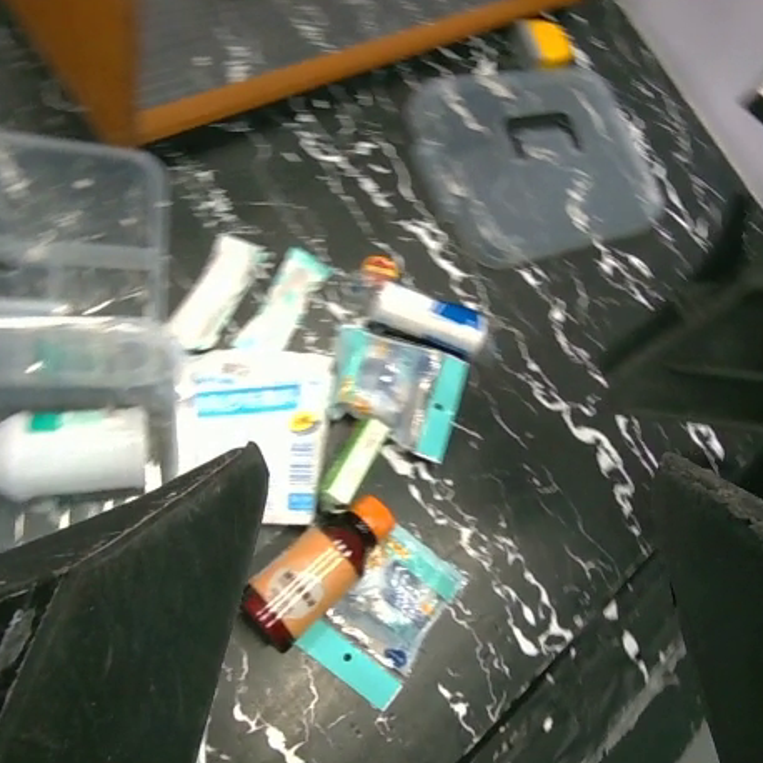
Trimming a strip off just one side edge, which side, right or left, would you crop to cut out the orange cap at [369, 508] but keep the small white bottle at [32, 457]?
right
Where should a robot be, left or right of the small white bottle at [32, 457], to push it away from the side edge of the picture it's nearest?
left
